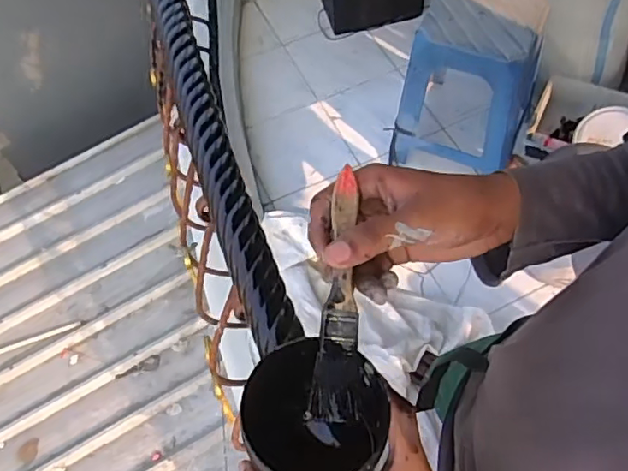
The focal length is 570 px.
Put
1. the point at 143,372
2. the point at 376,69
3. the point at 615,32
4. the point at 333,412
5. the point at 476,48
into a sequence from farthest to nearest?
the point at 143,372 → the point at 376,69 → the point at 615,32 → the point at 476,48 → the point at 333,412

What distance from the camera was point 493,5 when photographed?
143.3 centimetres

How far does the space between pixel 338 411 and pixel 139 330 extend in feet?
8.009

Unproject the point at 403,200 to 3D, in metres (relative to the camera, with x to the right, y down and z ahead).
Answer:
(0.058, -0.022, 0.364)

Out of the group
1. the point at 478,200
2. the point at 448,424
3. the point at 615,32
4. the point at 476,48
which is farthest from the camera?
the point at 615,32

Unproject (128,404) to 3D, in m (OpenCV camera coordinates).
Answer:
(-0.792, 0.726, 2.469)

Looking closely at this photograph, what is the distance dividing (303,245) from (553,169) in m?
1.053

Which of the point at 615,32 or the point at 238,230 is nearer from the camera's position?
the point at 238,230

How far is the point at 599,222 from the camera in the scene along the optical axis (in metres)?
0.390

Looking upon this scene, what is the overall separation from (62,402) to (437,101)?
2.016 meters

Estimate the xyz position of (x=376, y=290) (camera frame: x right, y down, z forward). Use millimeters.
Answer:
(40, 35, 356)

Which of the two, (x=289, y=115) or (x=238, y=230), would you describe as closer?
(x=238, y=230)

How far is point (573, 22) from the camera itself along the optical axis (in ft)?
5.370

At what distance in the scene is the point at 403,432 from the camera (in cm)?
35.3

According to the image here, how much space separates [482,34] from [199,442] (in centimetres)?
186.1

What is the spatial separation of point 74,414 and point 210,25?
1.728 meters

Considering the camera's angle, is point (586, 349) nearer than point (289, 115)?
Yes

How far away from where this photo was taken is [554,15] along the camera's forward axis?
1641mm

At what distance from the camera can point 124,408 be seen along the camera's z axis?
2.469 metres

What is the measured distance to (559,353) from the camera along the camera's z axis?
358mm

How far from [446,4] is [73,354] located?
2.152 metres

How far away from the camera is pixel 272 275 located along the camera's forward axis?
55.0 centimetres

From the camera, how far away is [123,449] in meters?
2.384
